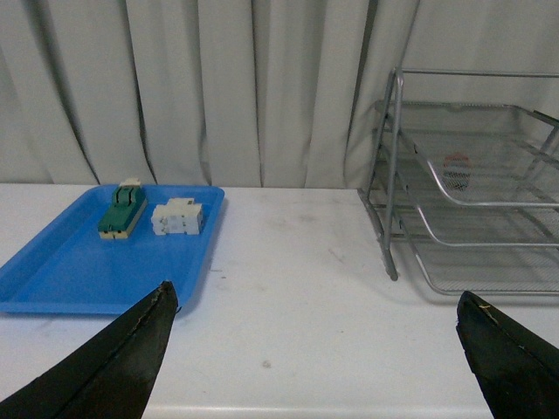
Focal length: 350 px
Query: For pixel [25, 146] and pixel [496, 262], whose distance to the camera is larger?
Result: Pixel [25, 146].
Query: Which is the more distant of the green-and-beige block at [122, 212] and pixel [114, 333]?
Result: The green-and-beige block at [122, 212].
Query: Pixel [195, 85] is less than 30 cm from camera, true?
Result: No.
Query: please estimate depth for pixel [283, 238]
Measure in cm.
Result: About 58.9 cm.
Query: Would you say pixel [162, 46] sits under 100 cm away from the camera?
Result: Yes.
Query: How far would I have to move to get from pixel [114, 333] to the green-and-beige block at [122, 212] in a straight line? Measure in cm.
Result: About 56.2 cm.
